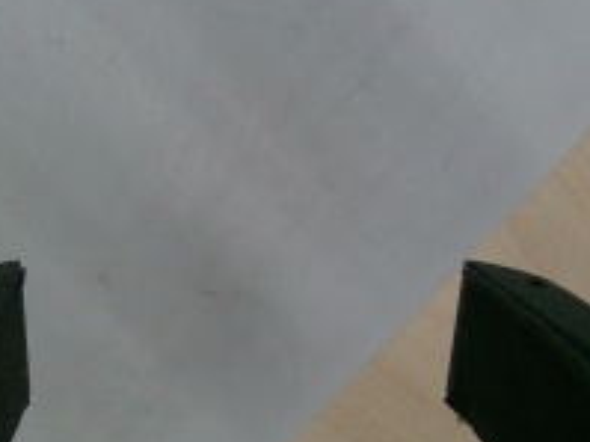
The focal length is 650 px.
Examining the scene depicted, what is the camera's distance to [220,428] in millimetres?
171

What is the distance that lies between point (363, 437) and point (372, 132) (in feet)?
0.302

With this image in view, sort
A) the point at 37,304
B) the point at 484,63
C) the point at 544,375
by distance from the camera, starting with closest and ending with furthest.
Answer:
1. the point at 544,375
2. the point at 37,304
3. the point at 484,63

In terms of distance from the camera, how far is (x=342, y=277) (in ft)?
0.578

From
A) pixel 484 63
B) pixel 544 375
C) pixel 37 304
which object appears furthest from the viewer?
pixel 484 63

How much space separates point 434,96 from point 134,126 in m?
0.078

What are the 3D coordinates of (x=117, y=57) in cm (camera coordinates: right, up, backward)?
(-4.5, 4.1, -16.1)

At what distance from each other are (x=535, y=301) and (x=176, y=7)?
11.4cm

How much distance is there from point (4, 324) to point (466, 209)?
13.0cm

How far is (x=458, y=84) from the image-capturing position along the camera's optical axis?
7.10 inches

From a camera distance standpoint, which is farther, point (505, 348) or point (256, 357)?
point (256, 357)

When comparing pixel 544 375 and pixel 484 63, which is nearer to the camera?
pixel 544 375

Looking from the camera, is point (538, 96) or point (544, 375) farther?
point (538, 96)

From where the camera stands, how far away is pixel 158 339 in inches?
6.54

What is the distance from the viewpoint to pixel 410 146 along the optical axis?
0.585 feet

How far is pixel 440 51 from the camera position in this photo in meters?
0.179

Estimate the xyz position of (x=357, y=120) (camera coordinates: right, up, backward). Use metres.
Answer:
(0.015, 0.026, -0.175)

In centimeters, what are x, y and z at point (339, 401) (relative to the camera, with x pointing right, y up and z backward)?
(1.3, -5.5, -19.7)

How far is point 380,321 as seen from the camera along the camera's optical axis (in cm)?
17.9

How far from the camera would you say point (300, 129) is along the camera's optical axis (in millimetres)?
172

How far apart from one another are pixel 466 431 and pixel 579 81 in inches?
4.15

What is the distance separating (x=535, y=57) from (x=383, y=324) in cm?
8.0

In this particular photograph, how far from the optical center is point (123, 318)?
164 millimetres
